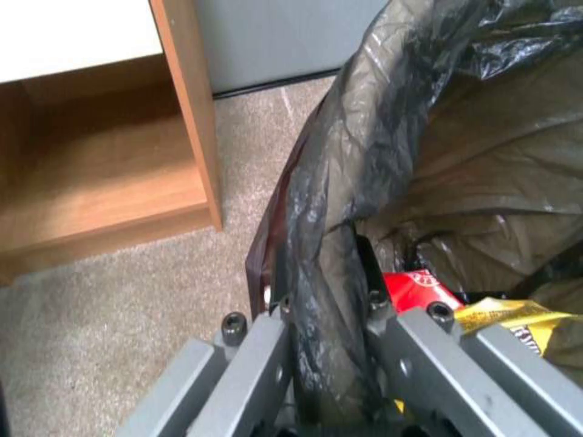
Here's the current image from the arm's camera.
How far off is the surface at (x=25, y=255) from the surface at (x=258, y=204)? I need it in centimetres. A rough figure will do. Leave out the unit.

41

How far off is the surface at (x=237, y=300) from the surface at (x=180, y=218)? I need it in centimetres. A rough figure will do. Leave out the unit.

16

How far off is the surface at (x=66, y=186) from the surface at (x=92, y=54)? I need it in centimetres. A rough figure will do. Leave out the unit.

33

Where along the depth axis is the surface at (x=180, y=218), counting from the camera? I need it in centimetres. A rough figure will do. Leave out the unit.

55

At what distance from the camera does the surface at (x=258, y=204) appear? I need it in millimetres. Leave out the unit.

601

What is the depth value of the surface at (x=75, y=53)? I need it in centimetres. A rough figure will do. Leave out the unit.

30

